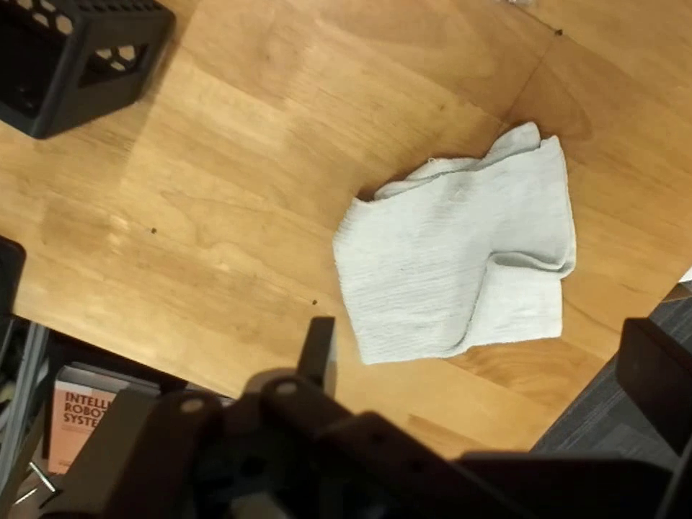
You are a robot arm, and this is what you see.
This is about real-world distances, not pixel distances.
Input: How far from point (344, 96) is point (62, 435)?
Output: 0.963 m
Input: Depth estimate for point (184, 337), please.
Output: 0.540 m
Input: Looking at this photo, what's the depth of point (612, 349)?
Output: 0.517 m
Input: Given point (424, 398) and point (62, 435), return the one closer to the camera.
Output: point (424, 398)
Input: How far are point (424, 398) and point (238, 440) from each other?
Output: 0.474 m
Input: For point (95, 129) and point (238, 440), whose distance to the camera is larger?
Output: point (95, 129)
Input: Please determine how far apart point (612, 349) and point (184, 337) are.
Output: 0.431 m
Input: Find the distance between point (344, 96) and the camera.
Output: 0.426 m
